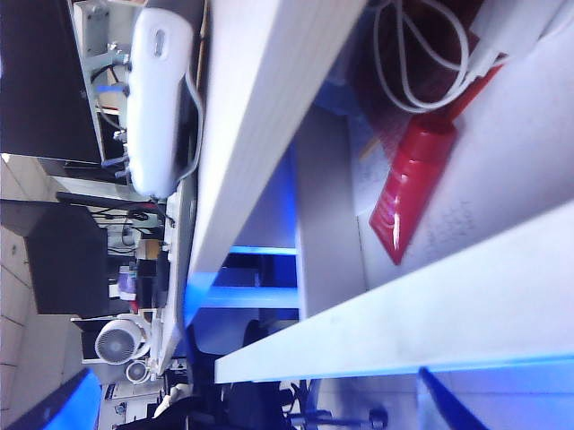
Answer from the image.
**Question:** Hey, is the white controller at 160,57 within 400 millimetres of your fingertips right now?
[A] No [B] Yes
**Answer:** [B]

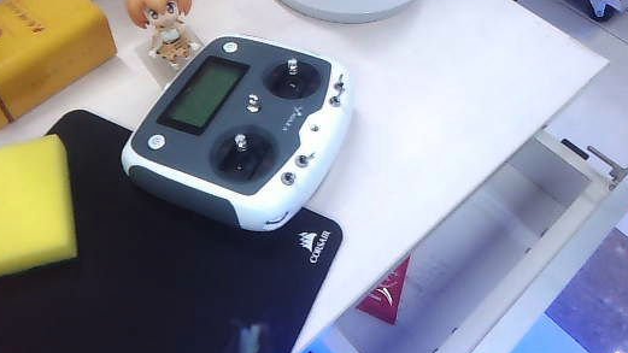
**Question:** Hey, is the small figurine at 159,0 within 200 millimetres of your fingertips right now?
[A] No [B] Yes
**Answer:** [A]

